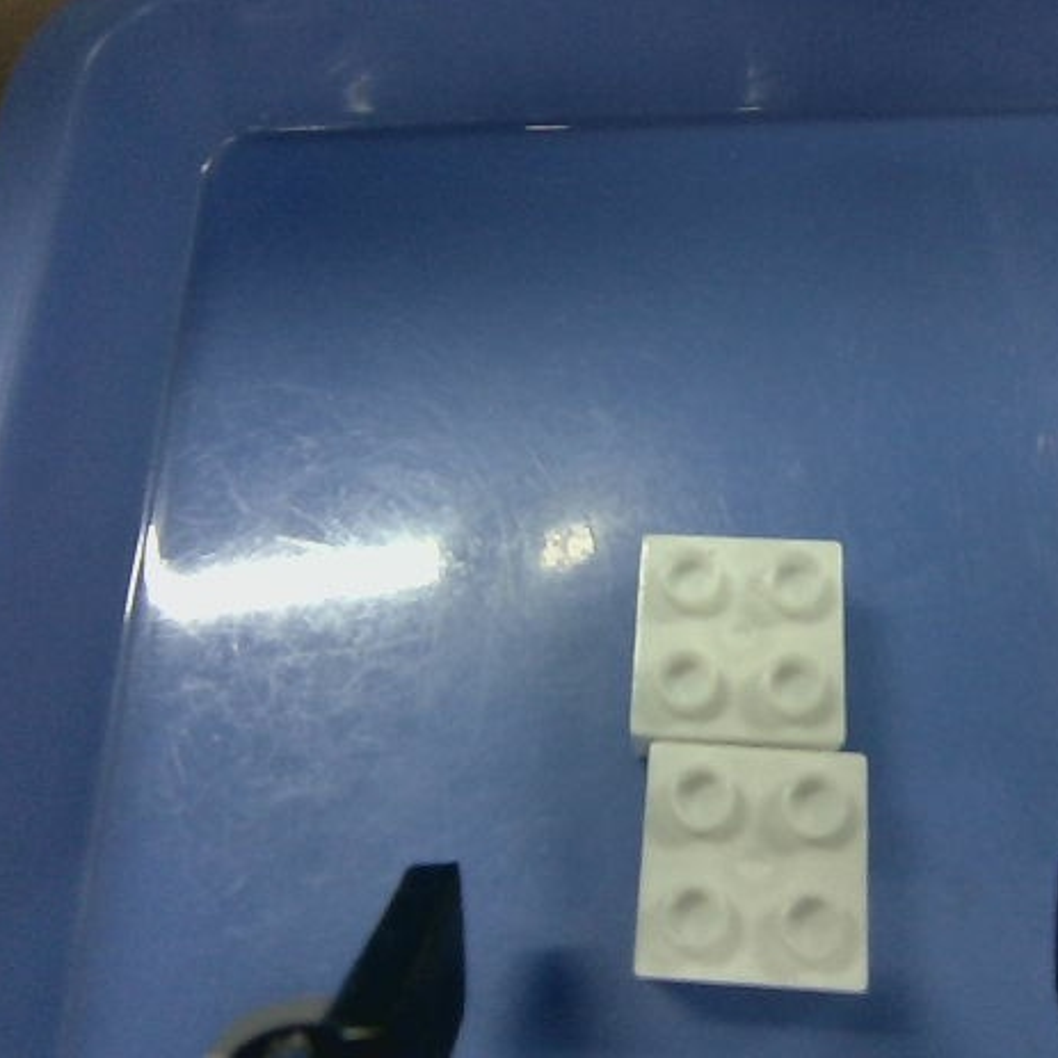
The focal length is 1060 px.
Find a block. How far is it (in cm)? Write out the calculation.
Position in the image: (755, 835)
Edges: (750, 983), (764, 751)
Apparent size = √((764 − 750)² + (983 − 751)²) = 232 px
Actual size ≈ 3.1 cm
Depth = focal length × actual size ÷ apparent size = 1060 × 3.1 ÷ 232 = 14.2 cm
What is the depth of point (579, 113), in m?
0.222
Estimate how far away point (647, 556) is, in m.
0.166
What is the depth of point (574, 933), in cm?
16.4
